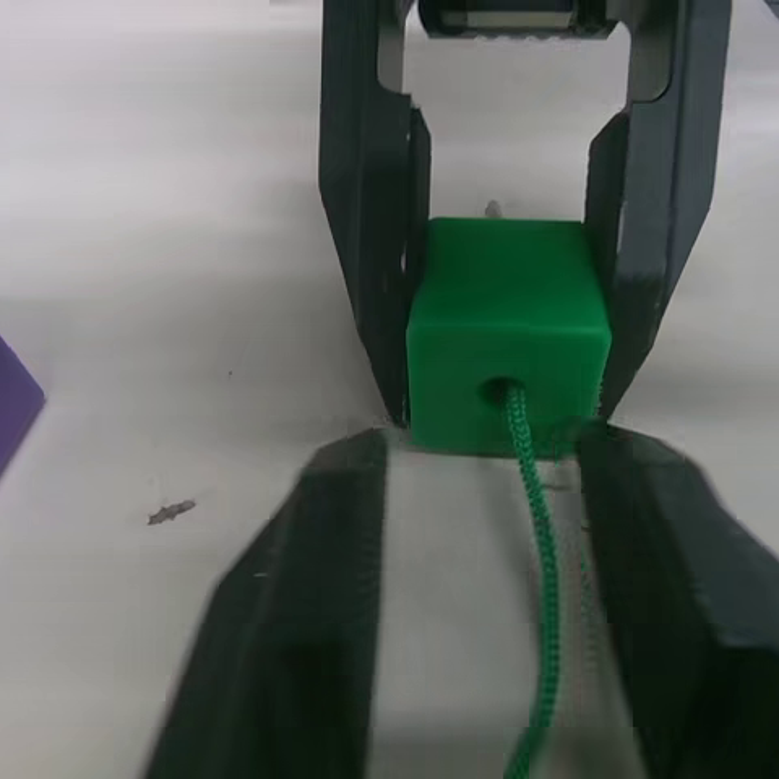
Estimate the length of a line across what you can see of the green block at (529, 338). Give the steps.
Actual size ≈ 2.9 cm
Opposite edges: (407, 335), (609, 340)
Size in the image = sqrt((609 - 407)^2 + (340 - 335)^2) = 202 px
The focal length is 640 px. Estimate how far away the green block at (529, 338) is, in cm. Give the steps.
Distance from the camera = focal length * actual size / size in the image = 640 * 2.9 / 202 = 9.2 cm
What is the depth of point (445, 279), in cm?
9.8
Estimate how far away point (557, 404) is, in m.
0.098
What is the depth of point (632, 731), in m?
0.079
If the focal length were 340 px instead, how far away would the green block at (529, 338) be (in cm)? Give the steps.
Distance from the camera = focal length * actual size / size in the image = 340 * 2.9 / 202 = 4.9 cm
